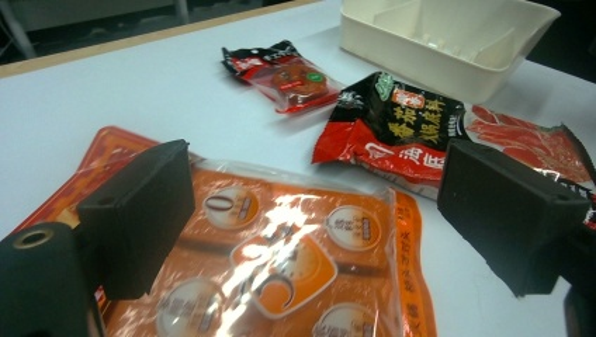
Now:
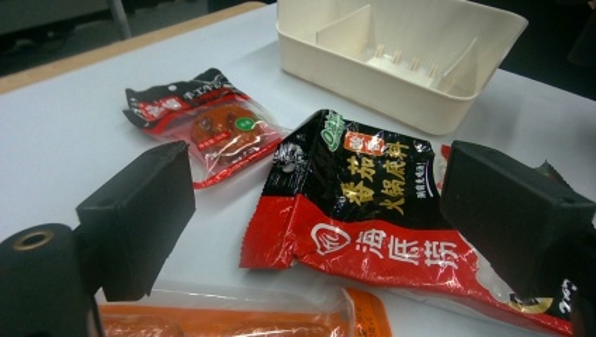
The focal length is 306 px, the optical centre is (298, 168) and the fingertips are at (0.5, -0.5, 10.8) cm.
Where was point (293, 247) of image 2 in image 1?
[354, 148]
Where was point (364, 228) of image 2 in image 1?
[405, 147]
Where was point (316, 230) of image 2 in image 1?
[369, 146]
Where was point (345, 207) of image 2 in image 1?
[390, 137]
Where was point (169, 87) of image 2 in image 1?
[252, 51]
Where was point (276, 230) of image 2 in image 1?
[341, 139]
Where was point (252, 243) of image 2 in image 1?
[323, 146]
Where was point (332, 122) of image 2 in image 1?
[384, 80]
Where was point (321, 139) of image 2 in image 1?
[375, 89]
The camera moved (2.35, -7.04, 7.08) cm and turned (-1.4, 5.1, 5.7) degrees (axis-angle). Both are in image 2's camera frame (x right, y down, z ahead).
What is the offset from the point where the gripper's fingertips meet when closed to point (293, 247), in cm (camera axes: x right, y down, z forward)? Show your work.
In image 1: (354, 148)
Lens distortion: small
With the camera's turn undone = (354, 148) rotated by (1.4, -5.1, -5.7) degrees = (324, 137)
Shift in y = 137 - 247 = -110 px
Pixels from centre = 137 - 168 = -31 px
Depth = (focal length * move down - pixels from centre * move ahead) / shift = (306 * (-7.04) - (-31) * 7.08) / (-110) = (-2154.24 - (-219.48)) / (-110) = -1934.76 / (-110) = 17.6 cm
Right of the camera = (x - centre x) * depth / focal length = (293 - 298) * 17.6 / 306 = -0.3 cm
Down from the camera = (y - centre y) * depth / focal length = (247 - 168) * 17.6 / 306 = 4.5 cm
From the fingertips = (right, down, depth) - fingertips = (-0.3, 4.5, 17.6) - (0.5, -0.5, 10.8) = (-0.8, 5.0, 6.8) cm
Is that point where the fingertips would close? no
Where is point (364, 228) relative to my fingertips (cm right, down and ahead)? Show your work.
In image 1: (405, 147)
Lens distortion: small
With the camera's turn undone = (405, 147) rotated by (1.4, -5.1, -5.7) degrees = (373, 131)
Shift in y = 131 - 228 = -97 px
Pixels from centre = 131 - 168 = -37 px
Depth = (focal length * move down - pixels from centre * move ahead) / shift = (306 * (-7.04) - (-37) * 7.08) / (-97) = (-2154.24 - (-261.96)) / (-97) = -1892.28 / (-97) = 19.5 cm
Right of the camera = (x - centre x) * depth / focal length = (364 - 298) * 19.5 / 306 = 4.2 cm
Down from the camera = (y - centre y) * depth / focal length = (228 - 168) * 19.5 / 306 = 3.8 cm
From the fingertips = (right, down, depth) - fingertips = (4.2, 3.8, 19.5) - (0.5, -0.5, 10.8) = (3.7, 4.3, 8.7) cm
Is that point where the fingertips would close? no
